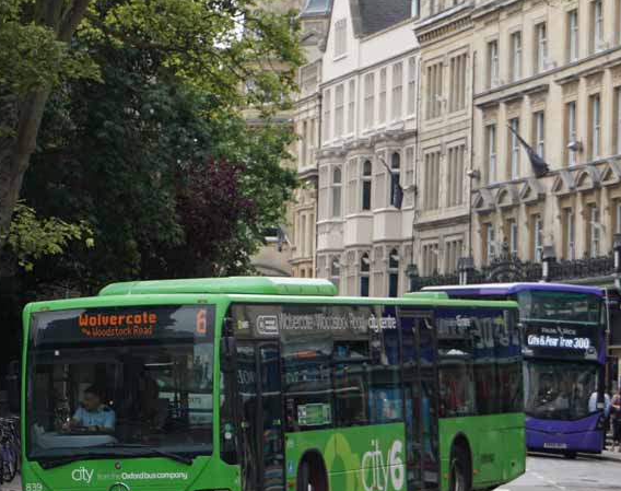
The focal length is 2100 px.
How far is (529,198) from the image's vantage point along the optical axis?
69.5 meters

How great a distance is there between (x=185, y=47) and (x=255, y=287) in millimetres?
9768

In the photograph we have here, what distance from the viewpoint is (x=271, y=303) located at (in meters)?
22.1

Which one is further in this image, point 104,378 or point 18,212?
point 18,212

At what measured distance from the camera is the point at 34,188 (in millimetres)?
40658

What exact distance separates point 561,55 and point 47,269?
2860cm

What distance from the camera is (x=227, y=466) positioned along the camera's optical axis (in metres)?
20.8

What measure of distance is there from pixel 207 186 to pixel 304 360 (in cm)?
2926

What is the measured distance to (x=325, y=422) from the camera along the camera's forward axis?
23.1 meters

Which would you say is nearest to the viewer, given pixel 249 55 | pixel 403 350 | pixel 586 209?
pixel 403 350

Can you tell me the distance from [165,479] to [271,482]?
1.33 meters

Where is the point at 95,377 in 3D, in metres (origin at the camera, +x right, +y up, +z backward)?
(-2.18, -1.34, -21.25)

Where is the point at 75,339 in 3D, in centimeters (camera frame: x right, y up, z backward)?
(-240, -96, -2147)

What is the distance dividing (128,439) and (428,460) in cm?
609

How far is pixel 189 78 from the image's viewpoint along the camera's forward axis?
32008 mm

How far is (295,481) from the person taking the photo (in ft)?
72.7

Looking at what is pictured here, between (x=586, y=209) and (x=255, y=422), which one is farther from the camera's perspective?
(x=586, y=209)

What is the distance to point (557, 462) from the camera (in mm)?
46882

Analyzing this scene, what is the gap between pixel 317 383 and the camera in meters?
23.0

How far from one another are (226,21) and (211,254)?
22.4 metres

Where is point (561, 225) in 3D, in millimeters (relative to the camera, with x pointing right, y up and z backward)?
(7982, 626, -66618)

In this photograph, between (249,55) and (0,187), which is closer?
(0,187)

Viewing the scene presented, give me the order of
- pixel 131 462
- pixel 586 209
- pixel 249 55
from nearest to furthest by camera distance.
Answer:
pixel 131 462, pixel 249 55, pixel 586 209
